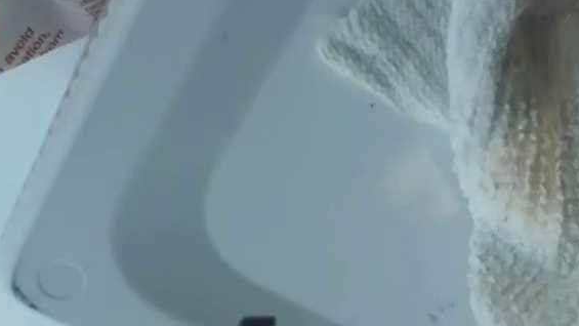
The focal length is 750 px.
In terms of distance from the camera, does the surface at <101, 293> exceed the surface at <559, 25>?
Yes
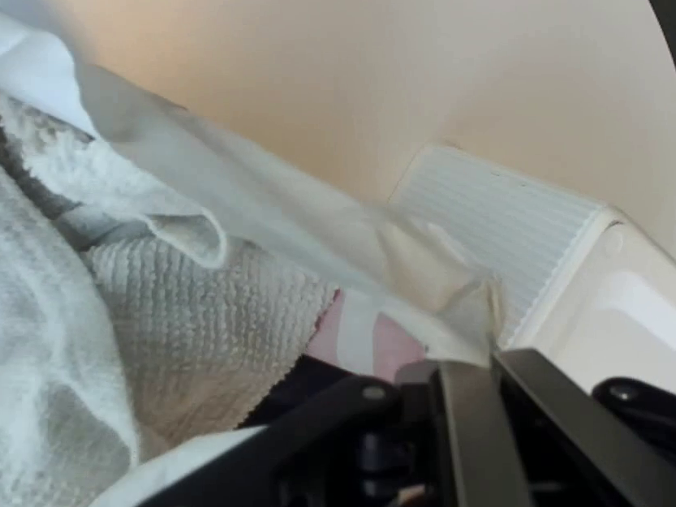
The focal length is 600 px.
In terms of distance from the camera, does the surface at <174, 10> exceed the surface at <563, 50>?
No
